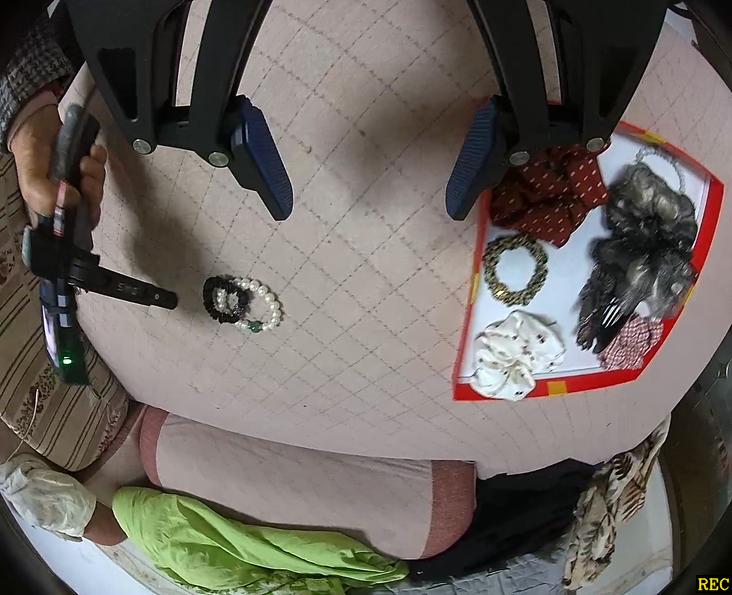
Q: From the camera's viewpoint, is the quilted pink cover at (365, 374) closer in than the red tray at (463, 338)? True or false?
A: false
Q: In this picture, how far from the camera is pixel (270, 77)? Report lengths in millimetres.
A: 136
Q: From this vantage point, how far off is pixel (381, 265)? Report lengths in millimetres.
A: 216
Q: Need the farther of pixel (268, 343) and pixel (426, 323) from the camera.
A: pixel (268, 343)
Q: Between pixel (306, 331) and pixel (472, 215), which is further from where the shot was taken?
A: pixel (306, 331)
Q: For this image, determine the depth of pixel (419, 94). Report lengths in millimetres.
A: 138
